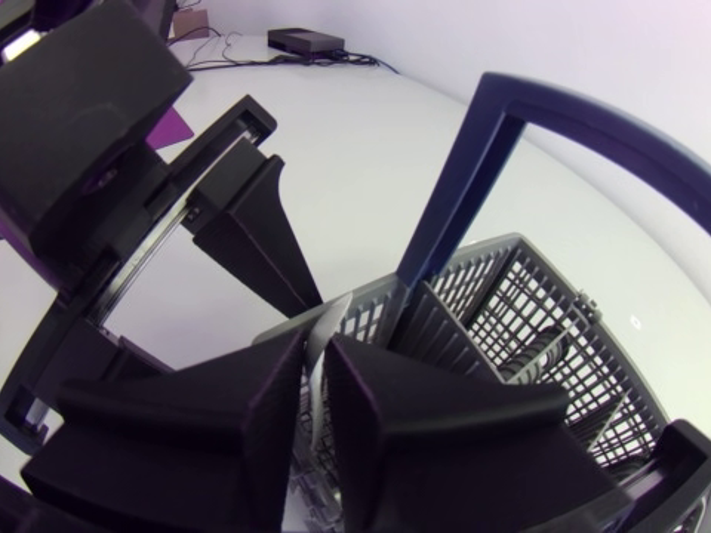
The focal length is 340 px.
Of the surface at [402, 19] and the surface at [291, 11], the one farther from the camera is the surface at [291, 11].
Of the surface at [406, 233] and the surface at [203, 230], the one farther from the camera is the surface at [406, 233].
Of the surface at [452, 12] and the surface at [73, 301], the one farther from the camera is the surface at [452, 12].
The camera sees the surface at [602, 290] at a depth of 32.4 cm.
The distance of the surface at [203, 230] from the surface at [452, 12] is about 73.7 cm.
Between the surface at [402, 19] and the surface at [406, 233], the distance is 65.0 cm.
